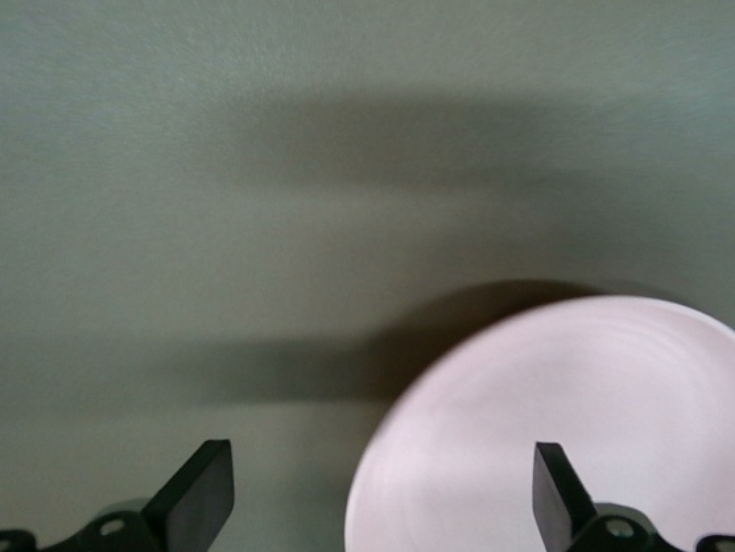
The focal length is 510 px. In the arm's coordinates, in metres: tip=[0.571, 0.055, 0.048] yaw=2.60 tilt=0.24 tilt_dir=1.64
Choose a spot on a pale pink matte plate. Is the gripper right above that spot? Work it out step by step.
Pale pink matte plate: at (667, 411)
Spot straight below the gripper: (371, 388)
Error right in the image ≈ 0.136 m
Error up in the image ≈ -0.022 m
Image right, in the arm's axes = (cos(yaw), sin(yaw)) = (cos(2.60), sin(2.60)) = (-0.857, 0.516)
Image up, in the arm's axes = (-sin(yaw), cos(yaw)) = (-0.516, -0.857)
Move = error right × image right + error up × image up = 0.136 × (-0.857, 0.516) + (-0.022) × (-0.516, -0.857) = (-0.105, 0.089) m
Goal = tip + move = (0.571, 0.055) + (-0.105, 0.089) = (0.466, 0.144) m
Length of the move = √((-0.105)² + 0.089²) = 0.138 m
Lined up (within 0.02 m)? 0.138 ≥ 0.02, so no
